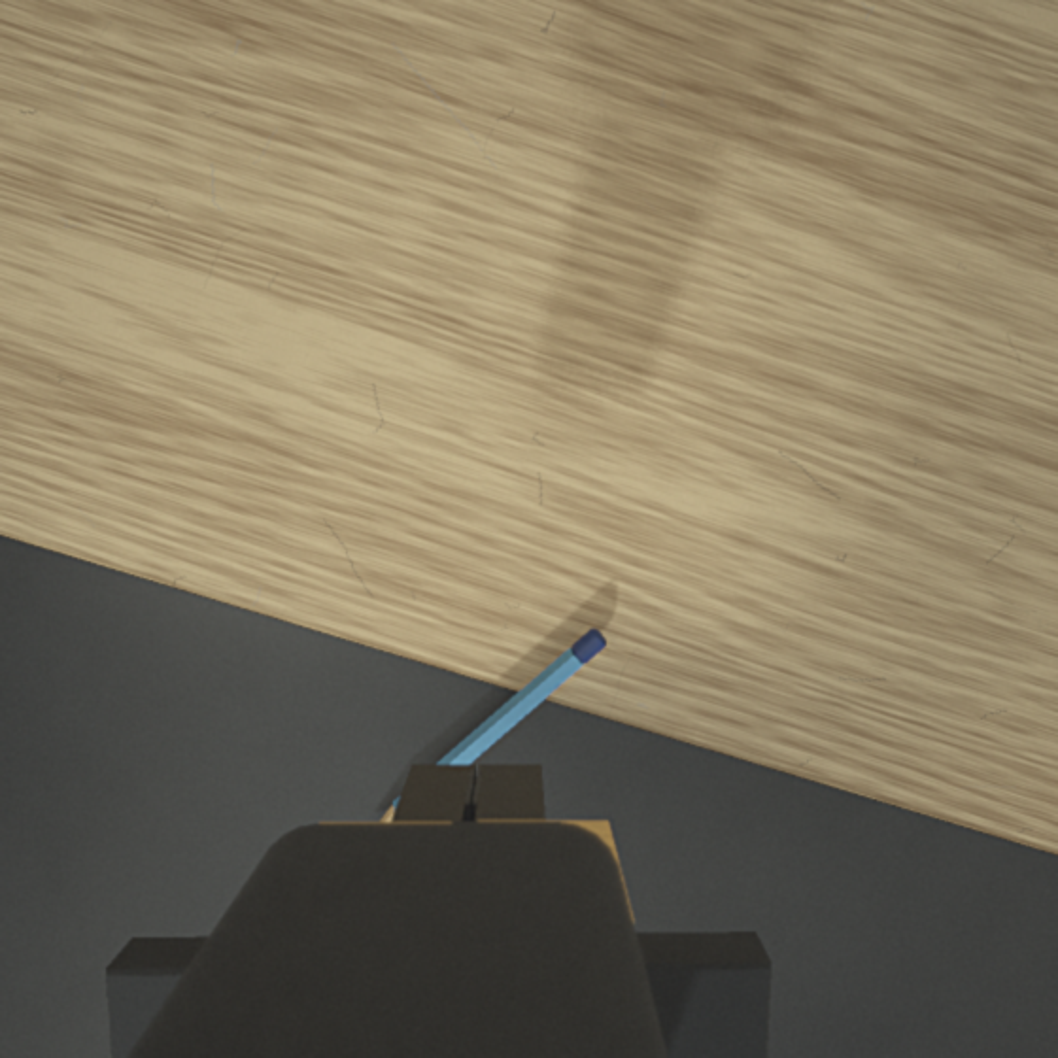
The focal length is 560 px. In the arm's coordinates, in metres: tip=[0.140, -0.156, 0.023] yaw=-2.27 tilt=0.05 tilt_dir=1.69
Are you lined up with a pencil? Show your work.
Pencil: at (522, 703)
Going straight down, the gripper lands at: (493, 702)
Error right in the image ≈ 0.009 m
Error up in the image ≈ 0.003 m
Image right, in the arm's axes = (cos(yaw), sin(yaw)) = (cos(-2.27), sin(-2.27)) = (-0.644, -0.765)
Image up, in the arm's axes = (-sin(yaw), cos(yaw)) = (0.765, -0.644)
Move = error right × image right + error up × image up = 0.009 × (-0.644, -0.765) + 0.003 × (0.765, -0.644) = (-0.004, -0.009) m
New position = tip + move = (0.140, -0.156) + (-0.004, -0.009) = (0.136, -0.165) m
Distance to move = √((-0.004)² + (-0.009)²) = 0.010 m
Lined up (within 0.02 m)? 0.010 < 0.02, so yes
